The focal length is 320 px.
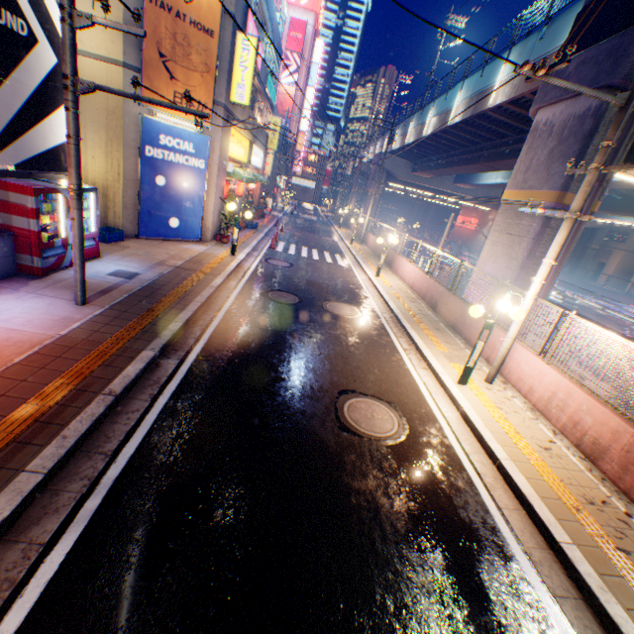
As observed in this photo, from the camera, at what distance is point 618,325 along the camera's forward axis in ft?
91.5

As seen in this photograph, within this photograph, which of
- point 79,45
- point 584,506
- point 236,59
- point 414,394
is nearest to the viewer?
point 584,506

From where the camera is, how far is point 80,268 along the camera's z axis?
6594 millimetres

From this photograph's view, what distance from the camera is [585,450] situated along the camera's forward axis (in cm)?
593

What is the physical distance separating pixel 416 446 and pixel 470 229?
1926 inches

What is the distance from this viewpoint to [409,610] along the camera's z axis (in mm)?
3203

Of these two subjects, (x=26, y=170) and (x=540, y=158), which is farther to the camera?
(x=540, y=158)

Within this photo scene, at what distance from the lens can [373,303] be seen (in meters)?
12.9

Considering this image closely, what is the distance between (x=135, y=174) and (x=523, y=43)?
18.0 m

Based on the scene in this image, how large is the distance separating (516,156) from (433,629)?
23032 mm

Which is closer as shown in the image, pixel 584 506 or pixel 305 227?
pixel 584 506

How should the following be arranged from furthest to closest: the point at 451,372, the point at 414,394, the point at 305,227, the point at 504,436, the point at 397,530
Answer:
the point at 305,227, the point at 451,372, the point at 414,394, the point at 504,436, the point at 397,530

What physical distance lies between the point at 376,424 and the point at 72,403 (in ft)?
15.6

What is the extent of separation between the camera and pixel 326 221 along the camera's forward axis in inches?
1773

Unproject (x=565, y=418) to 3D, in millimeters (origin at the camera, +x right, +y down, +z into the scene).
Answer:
(5052, 2067, 6453)

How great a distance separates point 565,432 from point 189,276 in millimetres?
10481

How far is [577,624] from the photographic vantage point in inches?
135

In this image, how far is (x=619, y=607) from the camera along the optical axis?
350 cm

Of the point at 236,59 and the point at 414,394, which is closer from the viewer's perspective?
the point at 414,394

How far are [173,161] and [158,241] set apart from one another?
3.21 m

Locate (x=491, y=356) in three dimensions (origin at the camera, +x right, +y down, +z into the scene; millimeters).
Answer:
(4955, 1109, 8984)

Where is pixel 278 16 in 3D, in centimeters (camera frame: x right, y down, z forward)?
(-292, -2298, 2423)

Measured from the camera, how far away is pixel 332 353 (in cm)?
802
